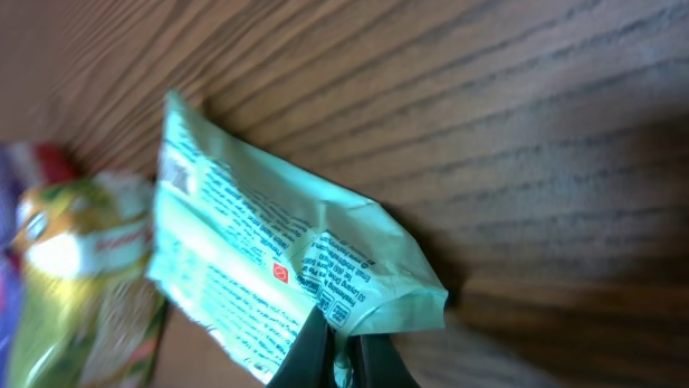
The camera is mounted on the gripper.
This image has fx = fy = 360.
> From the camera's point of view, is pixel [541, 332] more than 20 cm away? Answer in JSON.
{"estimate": false}
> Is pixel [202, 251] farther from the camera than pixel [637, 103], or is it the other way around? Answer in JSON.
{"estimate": "pixel [202, 251]"}
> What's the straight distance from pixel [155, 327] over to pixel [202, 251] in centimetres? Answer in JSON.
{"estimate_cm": 10.2}
